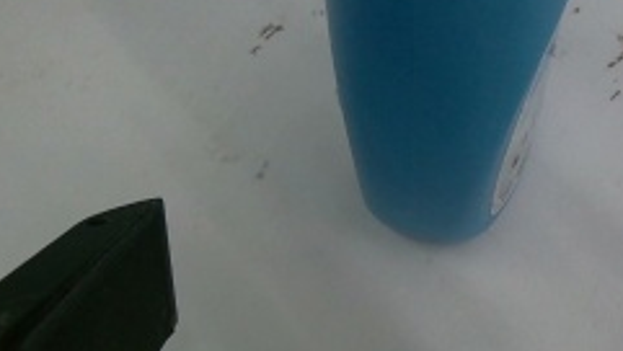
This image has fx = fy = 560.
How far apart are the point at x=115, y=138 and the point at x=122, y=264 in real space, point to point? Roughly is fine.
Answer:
14 cm
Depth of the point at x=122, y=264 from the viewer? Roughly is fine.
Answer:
8 cm
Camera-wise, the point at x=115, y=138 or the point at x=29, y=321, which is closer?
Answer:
the point at x=29, y=321
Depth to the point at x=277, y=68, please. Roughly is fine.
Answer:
21 cm
